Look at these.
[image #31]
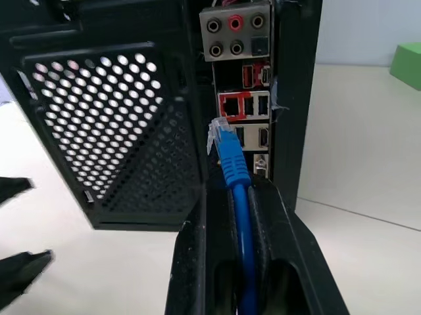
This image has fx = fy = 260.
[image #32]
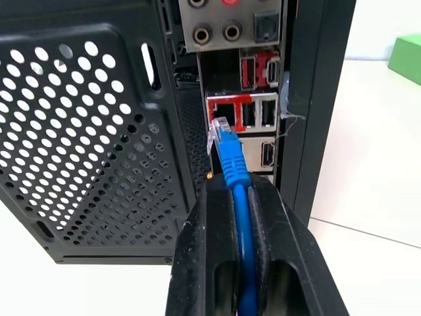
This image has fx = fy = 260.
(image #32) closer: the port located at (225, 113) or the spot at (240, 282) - The spot at (240, 282)
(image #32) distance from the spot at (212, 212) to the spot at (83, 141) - 9 centimeters
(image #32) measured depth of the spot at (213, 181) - 8 centimeters
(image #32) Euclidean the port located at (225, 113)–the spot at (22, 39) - 9 centimeters
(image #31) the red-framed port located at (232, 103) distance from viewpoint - 16 centimeters
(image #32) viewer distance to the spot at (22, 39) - 10 centimeters
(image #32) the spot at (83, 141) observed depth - 13 centimeters
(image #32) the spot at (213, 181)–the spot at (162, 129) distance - 5 centimeters
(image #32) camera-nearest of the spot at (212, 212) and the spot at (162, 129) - The spot at (212, 212)
